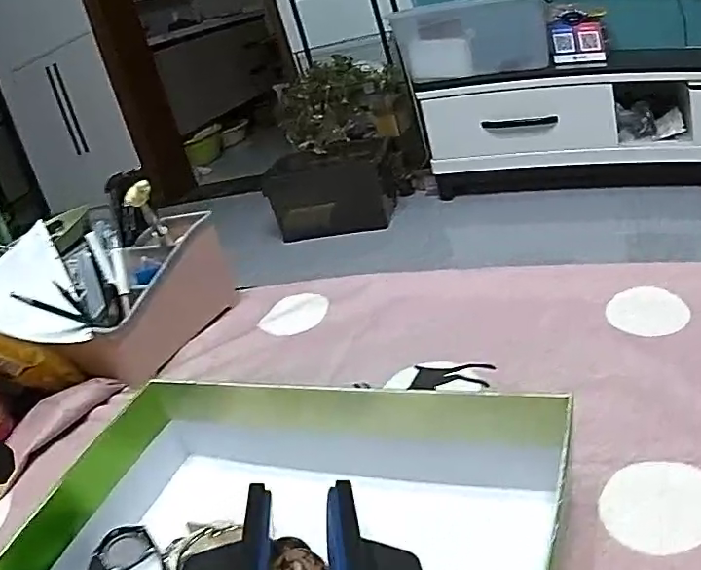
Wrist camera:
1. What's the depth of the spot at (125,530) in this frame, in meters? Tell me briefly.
Measured from the camera, the spot at (125,530) is 0.32 metres away.
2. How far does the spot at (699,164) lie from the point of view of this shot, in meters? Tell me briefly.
Seen from the camera, the spot at (699,164) lies at a depth of 1.60 metres.
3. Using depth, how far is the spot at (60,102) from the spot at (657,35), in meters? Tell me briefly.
The distance of the spot at (60,102) from the spot at (657,35) is about 2.63 metres.
